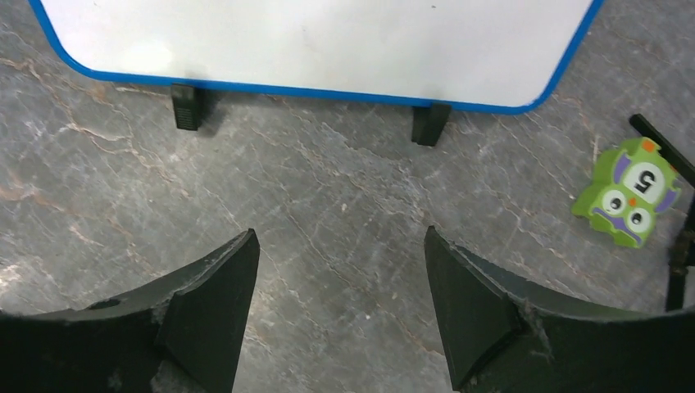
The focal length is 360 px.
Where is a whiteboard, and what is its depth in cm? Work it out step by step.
Location: (471, 53)
Edge pixels: (61, 56), (570, 56)
Size in the image = 570 − 61 = 509 px
Actual size ≈ 29.9 cm
Depth = focal length × actual size / size in the image = 360 × 29.9 / 509 = 21.1 cm
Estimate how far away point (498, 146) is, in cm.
25.6
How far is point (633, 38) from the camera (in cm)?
26.3
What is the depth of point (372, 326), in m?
0.25
